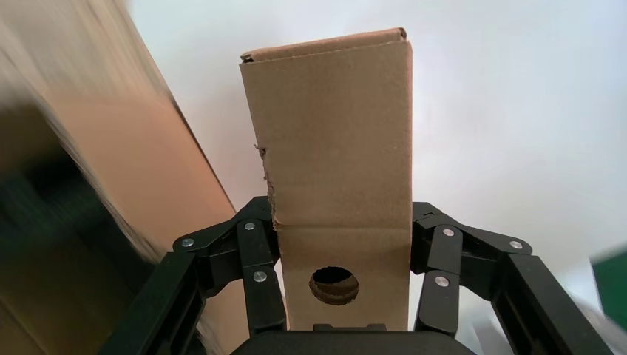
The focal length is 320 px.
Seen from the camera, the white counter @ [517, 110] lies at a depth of 36.7 centimeters.
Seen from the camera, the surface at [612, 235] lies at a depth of 43.3 centimeters.
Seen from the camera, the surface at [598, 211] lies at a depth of 41.9 centimeters.
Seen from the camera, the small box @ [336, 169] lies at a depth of 11.5 centimeters.
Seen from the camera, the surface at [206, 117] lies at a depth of 34.6 centimeters.
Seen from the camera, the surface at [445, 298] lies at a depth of 8.9 centimeters.
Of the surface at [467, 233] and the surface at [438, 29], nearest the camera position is the surface at [467, 233].
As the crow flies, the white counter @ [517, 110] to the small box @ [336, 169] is 34.7 centimeters.
